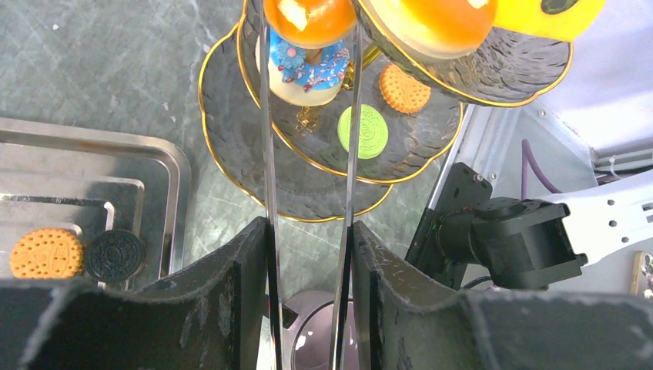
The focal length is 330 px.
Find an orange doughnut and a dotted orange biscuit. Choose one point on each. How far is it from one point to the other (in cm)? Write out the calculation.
Orange doughnut: pixel (311, 23), depth ≈ 15.2 cm
Dotted orange biscuit: pixel (406, 94), depth ≈ 28.8 cm
Difference in the image plane ≈ 7.7 cm
Depth difference = 28.8 − 15.2 = 13.6 cm
Distance = √(difference in the image plane² + depth difference²) = √(7.7² + 13.6²) = 15.6 cm
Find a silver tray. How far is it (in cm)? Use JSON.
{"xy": [92, 181], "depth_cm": 29.8}
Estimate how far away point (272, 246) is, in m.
0.13
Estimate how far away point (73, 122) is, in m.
0.30
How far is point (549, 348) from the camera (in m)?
0.03
